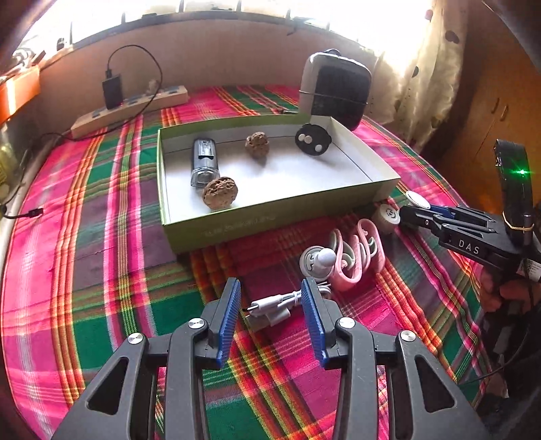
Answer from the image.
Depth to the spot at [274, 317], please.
12.1 cm

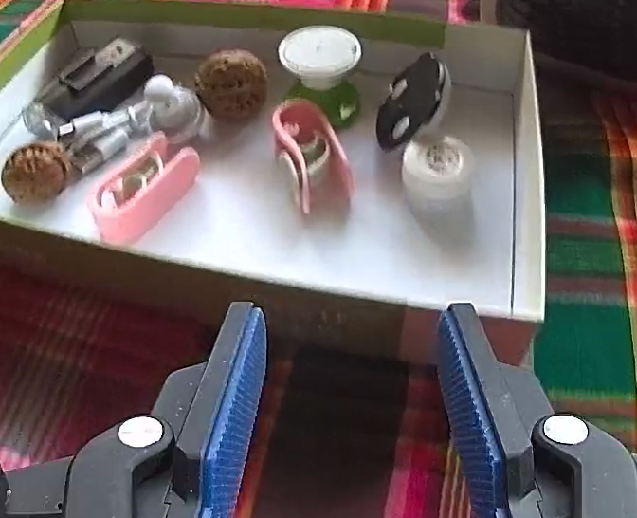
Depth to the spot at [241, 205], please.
22.0 cm

